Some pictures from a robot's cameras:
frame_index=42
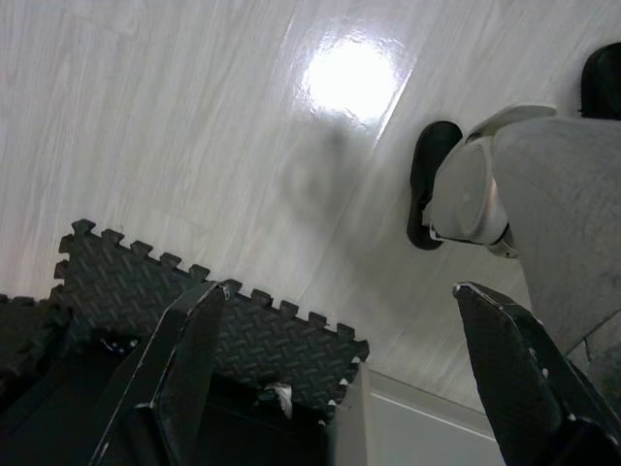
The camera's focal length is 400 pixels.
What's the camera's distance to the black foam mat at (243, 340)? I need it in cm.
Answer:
70.6 cm
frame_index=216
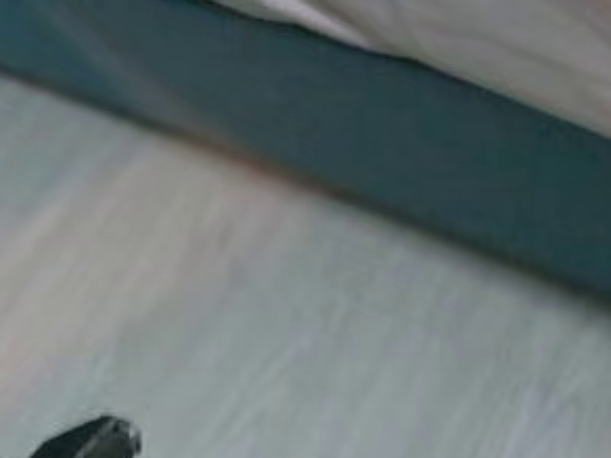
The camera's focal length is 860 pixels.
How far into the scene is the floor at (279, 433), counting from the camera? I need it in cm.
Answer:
57.0 cm
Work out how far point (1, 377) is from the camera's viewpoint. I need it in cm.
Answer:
66.1 cm
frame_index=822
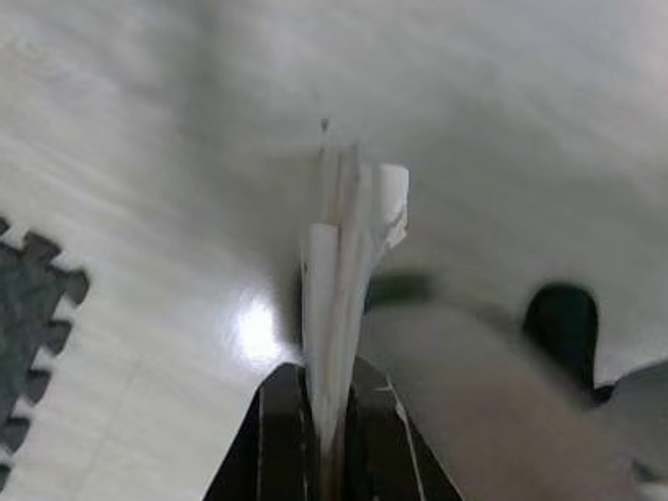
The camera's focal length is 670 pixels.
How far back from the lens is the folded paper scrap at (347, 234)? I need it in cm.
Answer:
9.5 cm
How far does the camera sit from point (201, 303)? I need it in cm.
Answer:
60.0 cm
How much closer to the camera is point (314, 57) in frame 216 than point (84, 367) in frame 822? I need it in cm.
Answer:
14.1 cm
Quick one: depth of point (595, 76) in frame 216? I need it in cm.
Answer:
32.6 cm
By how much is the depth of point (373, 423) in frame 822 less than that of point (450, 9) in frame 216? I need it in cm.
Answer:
26.5 cm
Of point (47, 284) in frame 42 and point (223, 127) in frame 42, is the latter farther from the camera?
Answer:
No
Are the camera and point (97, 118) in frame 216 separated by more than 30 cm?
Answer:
Yes
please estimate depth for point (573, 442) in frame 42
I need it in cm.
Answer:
6.5 cm
